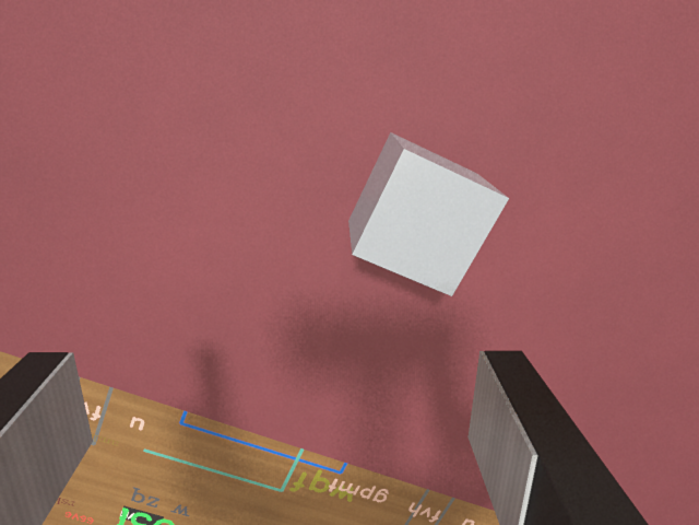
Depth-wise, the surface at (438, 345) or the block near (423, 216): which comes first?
block near (423, 216)
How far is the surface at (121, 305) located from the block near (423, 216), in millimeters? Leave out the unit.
125
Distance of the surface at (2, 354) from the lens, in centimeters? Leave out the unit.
20.8
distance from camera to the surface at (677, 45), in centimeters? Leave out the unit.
17.1
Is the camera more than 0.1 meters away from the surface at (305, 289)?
Yes.
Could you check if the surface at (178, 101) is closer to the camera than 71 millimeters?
No.
